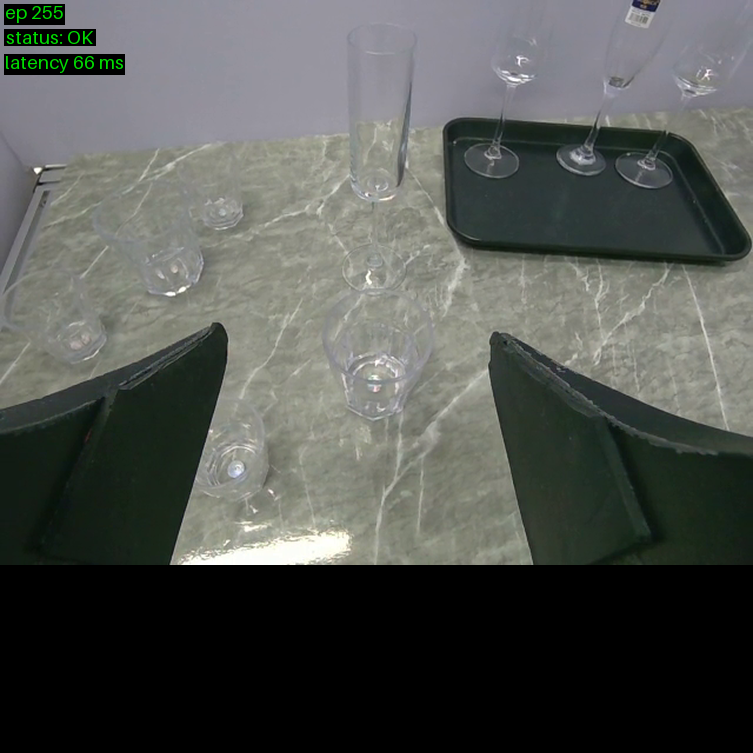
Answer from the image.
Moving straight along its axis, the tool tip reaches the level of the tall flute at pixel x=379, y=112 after 233mm.
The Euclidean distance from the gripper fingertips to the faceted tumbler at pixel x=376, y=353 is 289mm.
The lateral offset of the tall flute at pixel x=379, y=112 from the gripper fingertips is 6mm right.
